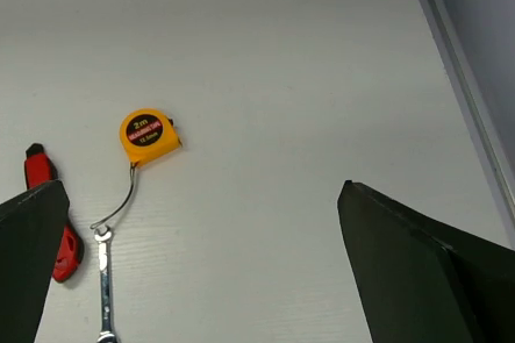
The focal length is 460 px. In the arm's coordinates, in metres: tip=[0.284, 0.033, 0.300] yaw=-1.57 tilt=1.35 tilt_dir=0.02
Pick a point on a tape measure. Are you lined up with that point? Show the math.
Tape measure: pixel (148, 135)
Spot straight below the gripper: (232, 308)
Gap right in the image: about -0.082 m
Gap up in the image: about 0.170 m
Image right, in the arm's axes = (cos(yaw), sin(yaw)) = (cos(-1.57), sin(-1.57)) = (0.001, -1.000)
Image up, in the arm's axes = (-sin(yaw), cos(yaw)) = (1.000, 0.001)
Move = gap right * image right + gap up * image up = -0.082 * (0.001, -1.000) + 0.170 * (1.000, 0.001) = (0.170, 0.082) m
Target = tip + move = (0.284, 0.033) + (0.170, 0.082) = (0.454, 0.115) m
Length of the move = sqrt(0.170^2 + 0.082^2) = 0.189 m
Lined up (within 0.02 m)? 0.189 >= 0.02, so no
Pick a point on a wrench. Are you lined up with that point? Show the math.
Wrench: pixel (105, 297)
Spot straight below the gripper: (232, 308)
Gap right in the image: about -0.118 m
Gap up in the image: about 0.012 m
Image right, in the arm's axes = (cos(yaw), sin(yaw)) = (cos(-1.57), sin(-1.57)) = (0.001, -1.000)
Image up, in the arm's axes = (-sin(yaw), cos(yaw)) = (1.000, 0.001)
Move = gap right * image right + gap up * image up = -0.118 * (0.001, -1.000) + 0.012 * (1.000, 0.001) = (0.012, 0.118) m
Target = tip + move = (0.284, 0.033) + (0.012, 0.118) = (0.296, 0.151) m
Length of the move = sqrt(0.012^2 + 0.118^2) = 0.119 m
Lined up (within 0.02 m)? 0.119 >= 0.02, so no
